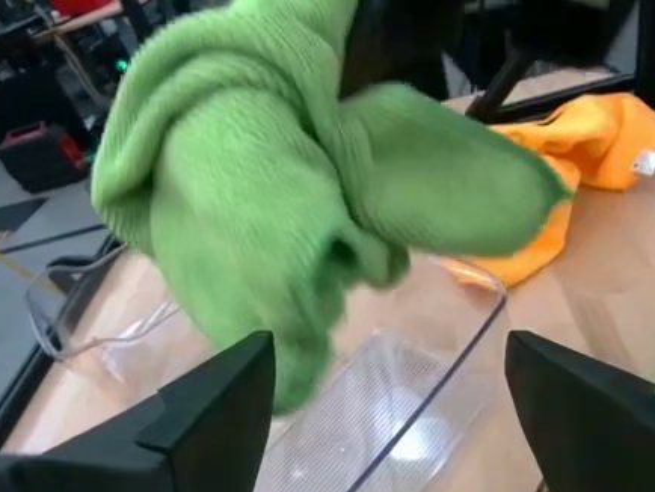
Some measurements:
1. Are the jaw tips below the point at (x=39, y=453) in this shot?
no
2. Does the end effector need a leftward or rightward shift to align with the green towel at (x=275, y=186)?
left
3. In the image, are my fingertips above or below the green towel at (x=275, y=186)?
below
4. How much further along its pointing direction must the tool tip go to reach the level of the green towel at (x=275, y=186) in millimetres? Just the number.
23
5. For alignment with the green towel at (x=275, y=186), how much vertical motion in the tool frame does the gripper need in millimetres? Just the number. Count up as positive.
35
